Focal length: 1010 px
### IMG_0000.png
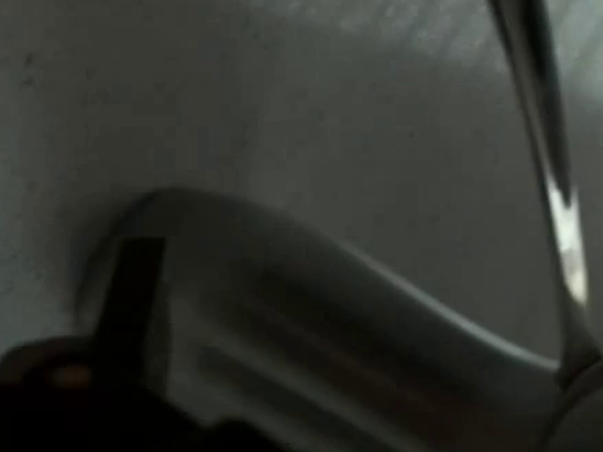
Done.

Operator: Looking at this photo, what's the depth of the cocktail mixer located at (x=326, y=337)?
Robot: Around 30.7 centimeters.
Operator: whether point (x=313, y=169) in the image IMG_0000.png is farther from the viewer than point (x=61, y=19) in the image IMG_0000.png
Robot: Yep.
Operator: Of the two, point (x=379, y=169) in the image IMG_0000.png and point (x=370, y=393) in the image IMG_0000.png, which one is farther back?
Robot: Point (x=379, y=169) in the image IMG_0000.png, by depth.
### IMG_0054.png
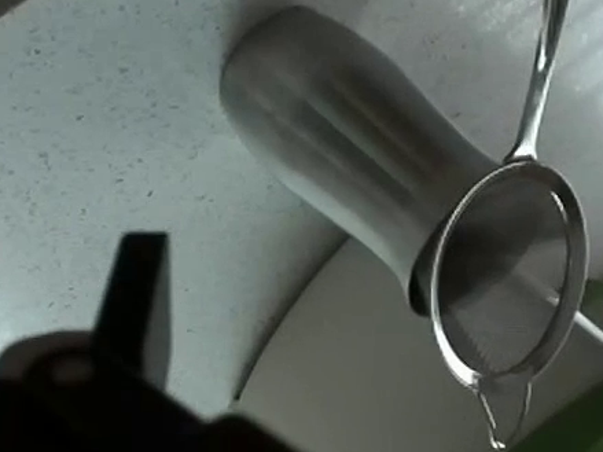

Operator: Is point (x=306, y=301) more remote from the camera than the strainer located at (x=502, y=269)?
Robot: Yep.
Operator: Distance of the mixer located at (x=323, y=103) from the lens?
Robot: About 48.9 centimeters.
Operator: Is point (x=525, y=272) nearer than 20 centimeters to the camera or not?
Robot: Nope.
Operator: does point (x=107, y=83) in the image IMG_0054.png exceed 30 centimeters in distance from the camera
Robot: Yep.
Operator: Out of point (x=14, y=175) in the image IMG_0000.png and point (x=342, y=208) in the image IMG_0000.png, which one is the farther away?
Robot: Point (x=342, y=208) in the image IMG_0000.png, it's more distant.
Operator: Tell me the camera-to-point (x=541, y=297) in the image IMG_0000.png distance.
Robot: I'd estimate 61.6 centimeters.
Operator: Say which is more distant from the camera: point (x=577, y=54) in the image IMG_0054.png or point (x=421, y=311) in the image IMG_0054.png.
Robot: Point (x=577, y=54) in the image IMG_0054.png is more distant.
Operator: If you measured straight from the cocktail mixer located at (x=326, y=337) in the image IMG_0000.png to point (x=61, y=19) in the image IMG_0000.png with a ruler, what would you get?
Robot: Somewhere around 12.3 centimeters.
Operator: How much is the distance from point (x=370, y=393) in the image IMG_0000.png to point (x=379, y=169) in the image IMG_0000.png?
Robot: Best guess: 16.1 centimeters.
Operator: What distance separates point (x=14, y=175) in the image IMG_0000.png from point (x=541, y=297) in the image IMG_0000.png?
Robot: Estimated: 39.7 centimeters.
